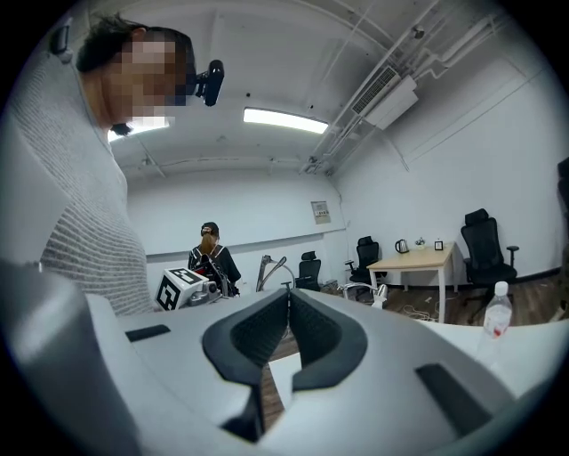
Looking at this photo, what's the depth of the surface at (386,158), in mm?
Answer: Around 2065 millimetres.
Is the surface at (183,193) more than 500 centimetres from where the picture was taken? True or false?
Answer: false
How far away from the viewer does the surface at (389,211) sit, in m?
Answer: I'd say 2.18 metres.
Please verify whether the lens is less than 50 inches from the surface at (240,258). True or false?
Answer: false
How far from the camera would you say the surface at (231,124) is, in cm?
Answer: About 188 centimetres.
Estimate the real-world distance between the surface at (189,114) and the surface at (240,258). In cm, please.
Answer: 266 centimetres or so.
